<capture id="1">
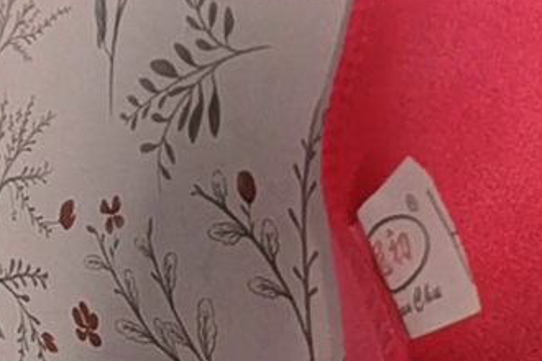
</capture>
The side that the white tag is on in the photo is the right.
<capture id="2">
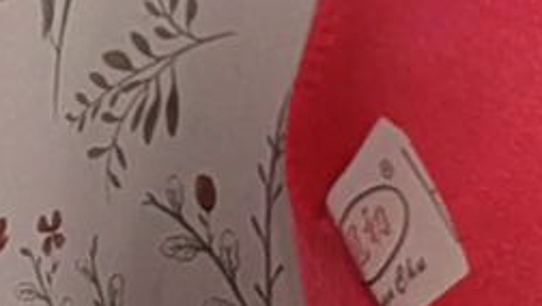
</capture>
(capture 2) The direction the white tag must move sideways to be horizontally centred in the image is left.
